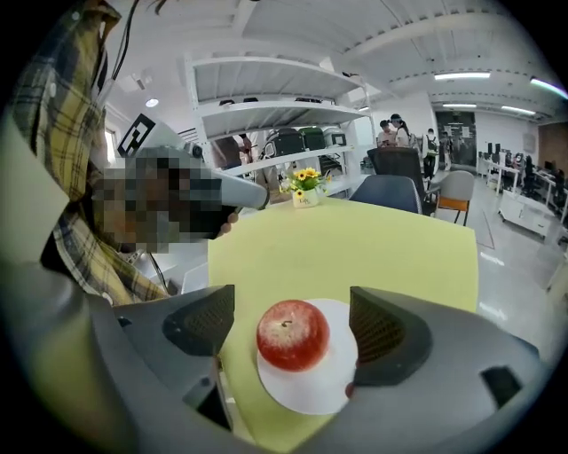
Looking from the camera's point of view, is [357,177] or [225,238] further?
[357,177]

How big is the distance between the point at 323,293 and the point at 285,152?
106.4 cm

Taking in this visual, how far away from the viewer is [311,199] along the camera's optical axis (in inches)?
23.20

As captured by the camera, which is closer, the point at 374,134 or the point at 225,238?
the point at 225,238

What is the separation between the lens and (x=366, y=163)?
177.66 inches

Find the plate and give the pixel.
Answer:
[313, 392]

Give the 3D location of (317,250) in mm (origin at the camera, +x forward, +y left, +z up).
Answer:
(327, -75, -69)

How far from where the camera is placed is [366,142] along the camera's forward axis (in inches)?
165.14

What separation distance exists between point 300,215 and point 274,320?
45.3 cm

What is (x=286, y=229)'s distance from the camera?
469 millimetres

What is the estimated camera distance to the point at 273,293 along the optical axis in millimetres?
238

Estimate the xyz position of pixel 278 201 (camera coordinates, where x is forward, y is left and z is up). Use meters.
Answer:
(1.162, 0.079, 0.186)

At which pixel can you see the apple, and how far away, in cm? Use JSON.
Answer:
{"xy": [292, 333], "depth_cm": 10.2}

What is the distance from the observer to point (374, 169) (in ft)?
3.454

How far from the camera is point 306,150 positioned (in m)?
1.085

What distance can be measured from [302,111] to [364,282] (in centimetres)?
144.1

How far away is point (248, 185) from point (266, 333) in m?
0.148

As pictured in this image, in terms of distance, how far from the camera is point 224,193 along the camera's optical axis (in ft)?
0.388

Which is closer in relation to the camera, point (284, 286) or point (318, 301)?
point (318, 301)
